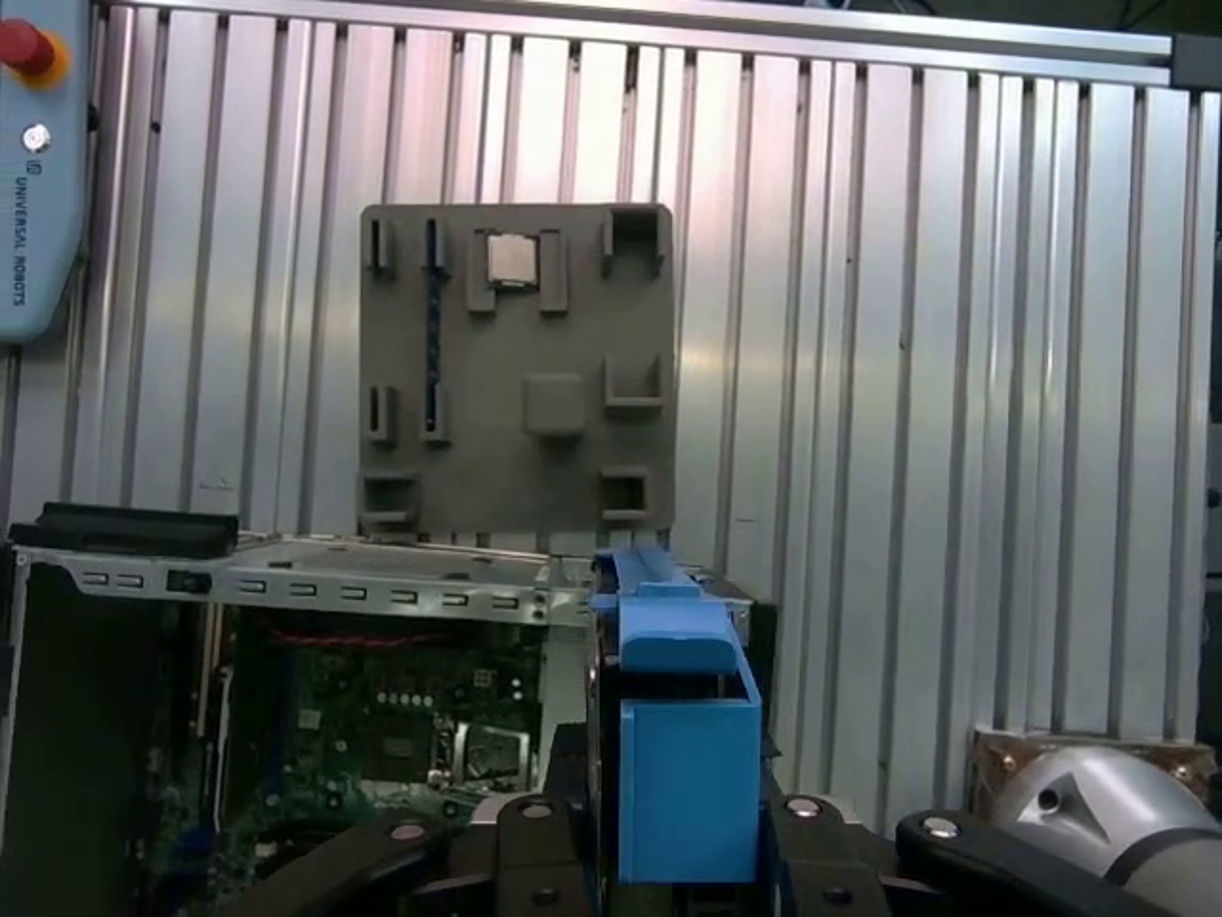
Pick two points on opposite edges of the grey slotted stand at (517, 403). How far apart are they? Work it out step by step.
Real span ≈ 21.6 cm
Edges: (517, 205), (517, 530)
Span in pixels = 530 − 205 = 325 px
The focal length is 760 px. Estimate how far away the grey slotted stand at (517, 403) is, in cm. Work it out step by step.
Depth = focal length × real span / span in pixels = 760 × 21.6 / 325 = 50.5 cm
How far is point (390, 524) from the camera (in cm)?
48.8
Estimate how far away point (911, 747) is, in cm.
51.1
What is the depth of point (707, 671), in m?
0.115
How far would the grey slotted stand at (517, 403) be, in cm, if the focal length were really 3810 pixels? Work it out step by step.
Depth = focal length × real span / span in pixels = 3810 × 21.6 / 325 = 253.2 cm
